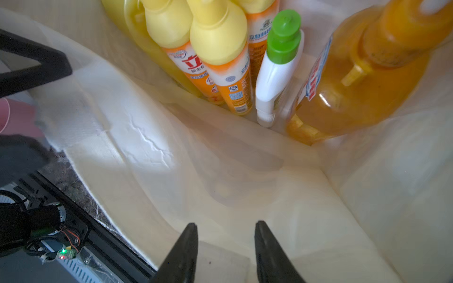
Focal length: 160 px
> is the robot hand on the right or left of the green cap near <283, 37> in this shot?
left
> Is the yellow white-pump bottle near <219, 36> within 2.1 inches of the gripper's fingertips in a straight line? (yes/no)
no
